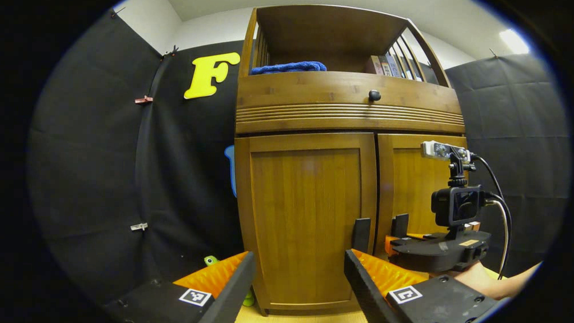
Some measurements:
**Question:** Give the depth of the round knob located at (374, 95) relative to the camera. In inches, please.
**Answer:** 12.9 in.

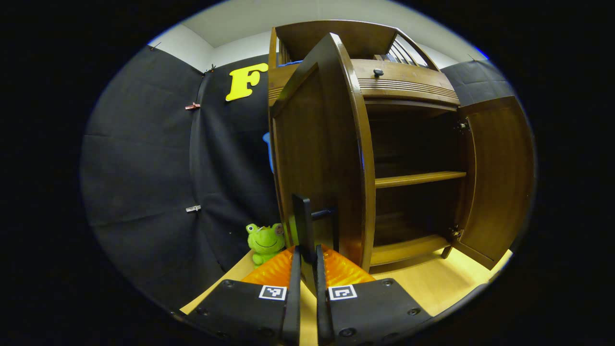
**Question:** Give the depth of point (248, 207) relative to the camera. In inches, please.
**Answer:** 26.4 in.

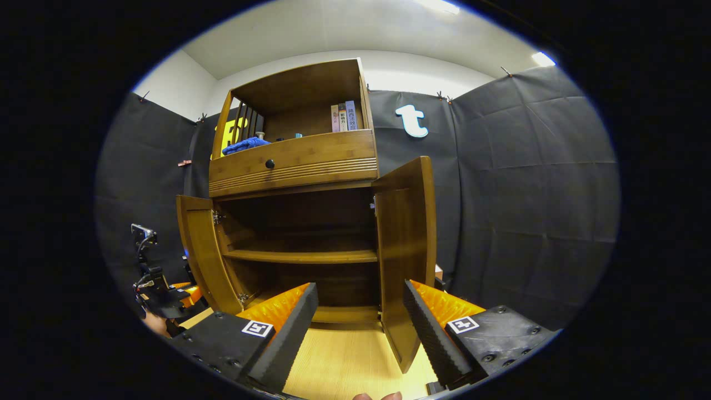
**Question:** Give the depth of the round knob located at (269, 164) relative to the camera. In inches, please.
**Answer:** 16.9 in.

